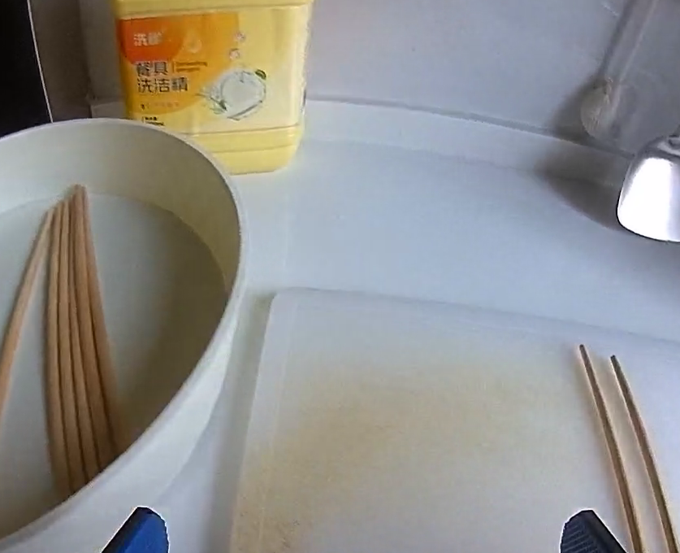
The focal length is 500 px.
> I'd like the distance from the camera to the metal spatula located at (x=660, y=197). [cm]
37.4 centimetres
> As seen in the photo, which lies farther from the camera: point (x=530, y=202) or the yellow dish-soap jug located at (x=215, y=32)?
point (x=530, y=202)
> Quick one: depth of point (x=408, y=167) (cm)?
41.9 centimetres
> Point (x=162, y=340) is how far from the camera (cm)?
24.5 centimetres
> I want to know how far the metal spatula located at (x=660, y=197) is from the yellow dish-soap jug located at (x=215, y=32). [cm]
37.8 centimetres
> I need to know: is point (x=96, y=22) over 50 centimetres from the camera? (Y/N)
N
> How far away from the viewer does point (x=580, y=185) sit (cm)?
44.6 centimetres
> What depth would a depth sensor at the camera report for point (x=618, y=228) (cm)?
40.6 centimetres
